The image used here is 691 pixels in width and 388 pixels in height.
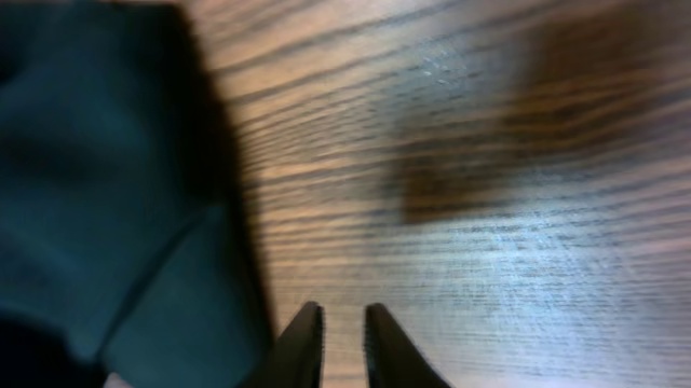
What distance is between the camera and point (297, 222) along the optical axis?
128mm

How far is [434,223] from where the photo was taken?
0.107m

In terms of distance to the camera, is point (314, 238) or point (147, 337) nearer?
point (314, 238)

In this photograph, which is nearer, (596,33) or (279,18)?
(596,33)

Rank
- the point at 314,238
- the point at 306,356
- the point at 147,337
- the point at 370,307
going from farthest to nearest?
1. the point at 147,337
2. the point at 314,238
3. the point at 370,307
4. the point at 306,356

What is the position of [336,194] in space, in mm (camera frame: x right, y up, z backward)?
(-2, -1, -116)

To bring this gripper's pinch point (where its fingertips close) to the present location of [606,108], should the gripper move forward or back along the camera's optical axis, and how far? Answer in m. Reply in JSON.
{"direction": "back", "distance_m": 0.017}

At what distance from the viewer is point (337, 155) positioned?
0.110 metres

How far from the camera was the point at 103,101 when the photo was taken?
115 mm

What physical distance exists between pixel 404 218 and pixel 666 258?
0.218 feet

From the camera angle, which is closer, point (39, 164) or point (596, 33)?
point (596, 33)

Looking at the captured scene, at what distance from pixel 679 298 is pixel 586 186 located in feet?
0.128

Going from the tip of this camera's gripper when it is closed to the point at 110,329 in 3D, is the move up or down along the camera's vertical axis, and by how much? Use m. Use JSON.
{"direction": "down", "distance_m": 0.027}

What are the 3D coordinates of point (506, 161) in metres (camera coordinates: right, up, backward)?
(0.043, 0.008, -0.091)

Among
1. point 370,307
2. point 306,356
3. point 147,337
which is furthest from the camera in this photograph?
point 147,337

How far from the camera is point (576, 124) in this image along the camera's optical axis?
0.082 metres

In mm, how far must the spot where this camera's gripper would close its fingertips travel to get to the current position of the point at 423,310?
42

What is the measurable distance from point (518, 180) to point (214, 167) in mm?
103

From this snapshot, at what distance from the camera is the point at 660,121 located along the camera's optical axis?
75 millimetres

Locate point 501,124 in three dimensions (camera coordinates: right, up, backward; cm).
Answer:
(4.0, 1.7, -8.8)

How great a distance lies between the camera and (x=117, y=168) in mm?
126

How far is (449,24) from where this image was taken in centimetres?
8.2

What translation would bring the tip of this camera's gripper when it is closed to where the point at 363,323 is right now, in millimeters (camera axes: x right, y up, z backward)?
(9, -18, -44)

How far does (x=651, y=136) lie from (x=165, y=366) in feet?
0.637

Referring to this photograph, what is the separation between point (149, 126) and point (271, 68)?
0.048m

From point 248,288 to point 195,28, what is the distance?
102 mm

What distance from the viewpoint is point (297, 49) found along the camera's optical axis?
0.099 meters
